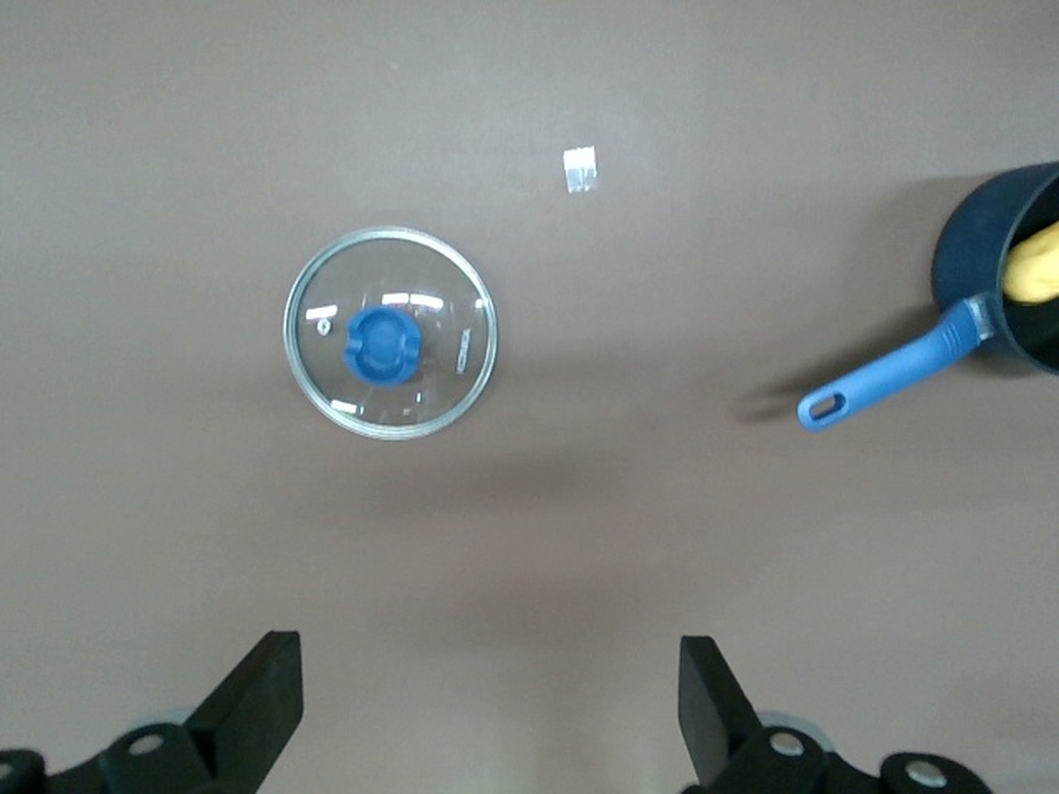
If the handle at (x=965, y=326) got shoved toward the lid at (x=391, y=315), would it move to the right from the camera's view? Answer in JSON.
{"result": "no"}
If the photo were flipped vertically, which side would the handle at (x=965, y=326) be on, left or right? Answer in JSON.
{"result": "right"}
